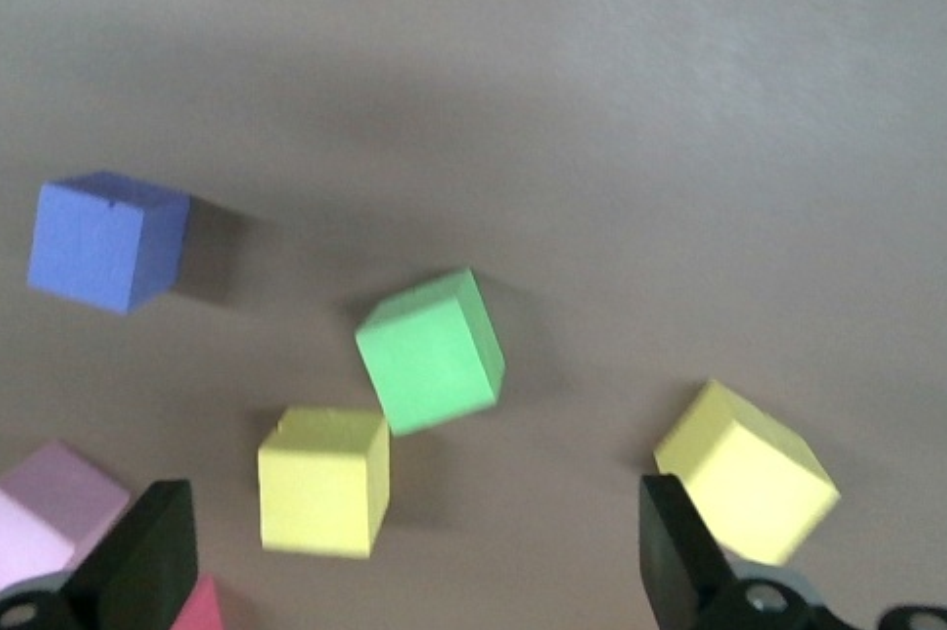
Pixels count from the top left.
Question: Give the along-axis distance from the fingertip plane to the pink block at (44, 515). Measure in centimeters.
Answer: It's 26.4 centimeters.

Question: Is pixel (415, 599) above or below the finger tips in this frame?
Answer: Pixel (415, 599) appears below the finger tips in the frame.

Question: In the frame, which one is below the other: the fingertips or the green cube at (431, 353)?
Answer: In the frame, the fingertips are below the green cube at (431, 353).

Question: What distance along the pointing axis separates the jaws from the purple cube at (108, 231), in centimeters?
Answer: Looks like 24.0 centimeters.

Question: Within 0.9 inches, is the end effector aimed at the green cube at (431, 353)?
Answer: Nope.

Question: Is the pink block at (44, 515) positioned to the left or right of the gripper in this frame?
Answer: From what I can see, left.

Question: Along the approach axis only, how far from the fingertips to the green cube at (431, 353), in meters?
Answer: It's 0.224 meters.

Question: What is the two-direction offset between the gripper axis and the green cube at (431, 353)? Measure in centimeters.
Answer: You'd move 0.6 centimeters to the left and 4.0 centimeters down.

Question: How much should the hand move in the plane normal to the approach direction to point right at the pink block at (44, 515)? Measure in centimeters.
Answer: Aligning the claw with the pink block at (44, 515) in the gripper frame takes 23.6 centimeters to the left and 15.1 centimeters down.

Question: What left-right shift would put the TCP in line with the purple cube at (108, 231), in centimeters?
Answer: Maybe 17.7 centimeters to the left.

